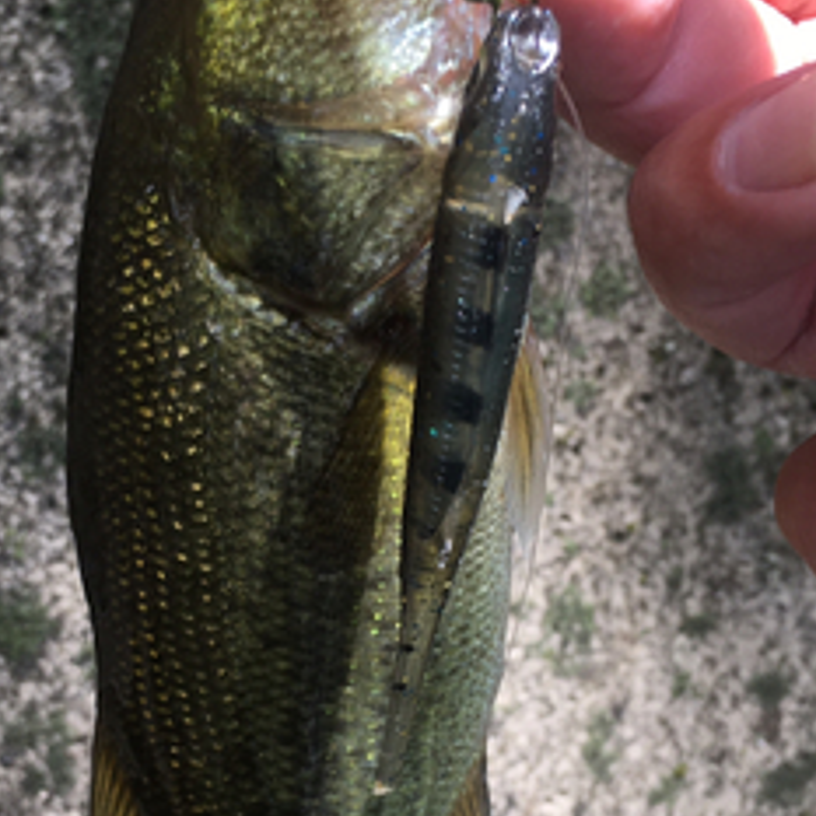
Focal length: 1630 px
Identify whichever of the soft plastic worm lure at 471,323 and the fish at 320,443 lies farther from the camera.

fish

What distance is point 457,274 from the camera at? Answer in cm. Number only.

16.4

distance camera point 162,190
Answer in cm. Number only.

19.1

